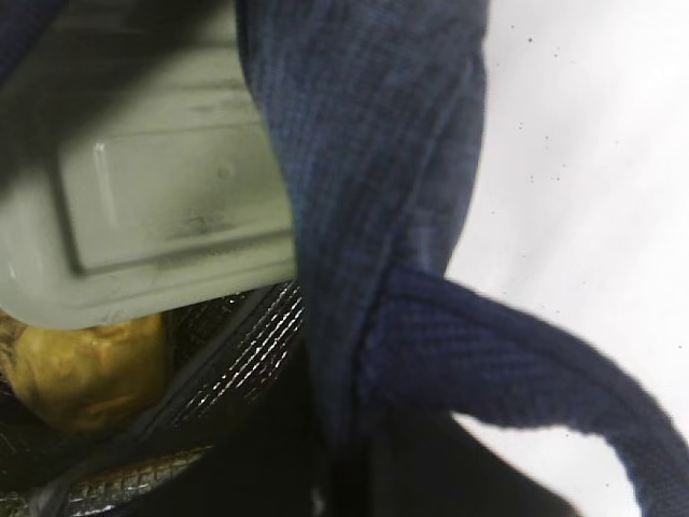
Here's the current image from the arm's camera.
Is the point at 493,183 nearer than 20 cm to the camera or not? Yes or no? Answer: no
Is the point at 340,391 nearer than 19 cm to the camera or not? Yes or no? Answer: yes
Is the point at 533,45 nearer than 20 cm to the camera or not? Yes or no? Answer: no
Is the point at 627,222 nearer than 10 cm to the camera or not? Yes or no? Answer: no
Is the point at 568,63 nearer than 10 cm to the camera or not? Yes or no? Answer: no
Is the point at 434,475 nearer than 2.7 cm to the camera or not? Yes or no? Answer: no
